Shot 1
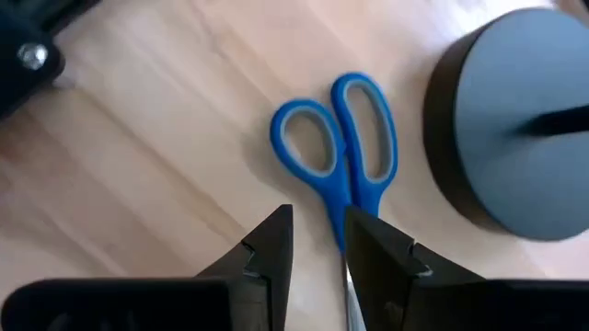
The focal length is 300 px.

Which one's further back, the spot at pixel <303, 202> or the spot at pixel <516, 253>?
the spot at pixel <516, 253>

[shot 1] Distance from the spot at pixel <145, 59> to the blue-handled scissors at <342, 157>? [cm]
12.0 centimeters

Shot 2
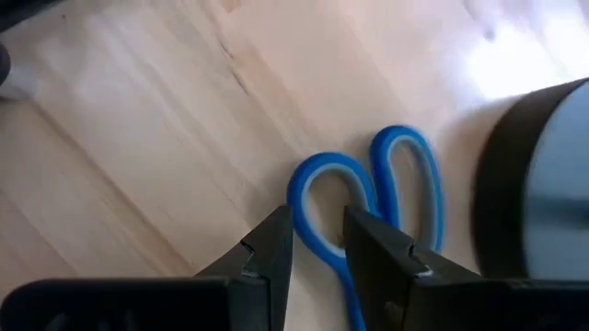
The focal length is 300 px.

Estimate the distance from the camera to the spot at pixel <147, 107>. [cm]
11.5 centimeters

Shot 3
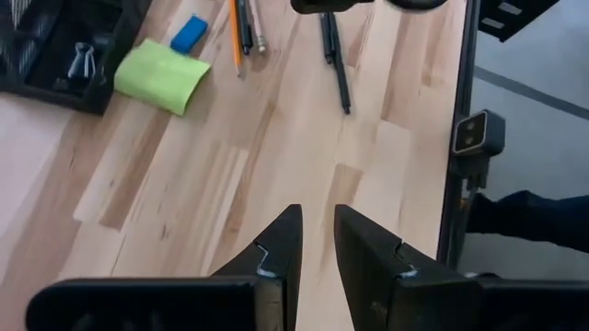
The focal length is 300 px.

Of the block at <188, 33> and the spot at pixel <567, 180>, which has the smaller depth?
the block at <188, 33>

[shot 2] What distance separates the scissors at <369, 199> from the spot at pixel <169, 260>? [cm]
8.7 centimeters

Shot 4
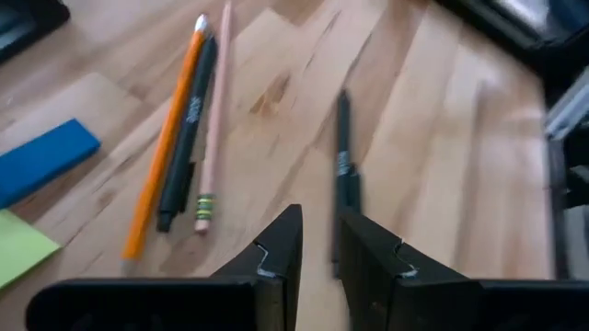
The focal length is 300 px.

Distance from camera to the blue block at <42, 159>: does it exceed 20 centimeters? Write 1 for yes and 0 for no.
0

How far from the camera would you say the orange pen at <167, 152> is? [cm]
16.8 centimeters

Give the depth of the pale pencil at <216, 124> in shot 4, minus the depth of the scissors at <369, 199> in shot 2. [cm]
5.5 centimeters

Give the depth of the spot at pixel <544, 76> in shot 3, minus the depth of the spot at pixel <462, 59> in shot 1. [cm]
141.3 centimeters

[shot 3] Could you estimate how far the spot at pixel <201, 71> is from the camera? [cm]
31.8 centimeters

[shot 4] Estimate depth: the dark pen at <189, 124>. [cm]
17.7 centimeters

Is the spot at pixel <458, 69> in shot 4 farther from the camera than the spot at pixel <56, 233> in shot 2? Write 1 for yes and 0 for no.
1

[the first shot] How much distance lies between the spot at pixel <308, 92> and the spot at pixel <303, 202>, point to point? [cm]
6.5 centimeters

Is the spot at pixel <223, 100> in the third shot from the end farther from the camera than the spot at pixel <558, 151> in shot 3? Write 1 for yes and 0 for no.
0

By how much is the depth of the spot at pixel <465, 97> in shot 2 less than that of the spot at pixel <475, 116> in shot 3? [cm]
17.9 centimeters

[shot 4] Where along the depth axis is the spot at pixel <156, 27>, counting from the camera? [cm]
20.6 centimeters

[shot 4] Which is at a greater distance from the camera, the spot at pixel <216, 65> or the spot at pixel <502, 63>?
the spot at pixel <502, 63>

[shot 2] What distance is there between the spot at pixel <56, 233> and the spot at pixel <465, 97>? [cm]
19.1 centimeters

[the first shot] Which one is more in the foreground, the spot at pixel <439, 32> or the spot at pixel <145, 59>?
the spot at pixel <145, 59>

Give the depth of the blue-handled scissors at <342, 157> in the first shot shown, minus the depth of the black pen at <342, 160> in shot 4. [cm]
-2.9 centimeters

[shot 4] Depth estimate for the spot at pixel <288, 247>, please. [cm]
7.1 centimeters

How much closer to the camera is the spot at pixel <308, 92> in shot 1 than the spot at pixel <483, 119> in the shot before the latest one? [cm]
14.5 centimeters

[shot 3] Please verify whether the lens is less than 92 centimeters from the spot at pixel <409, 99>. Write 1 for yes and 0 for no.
1

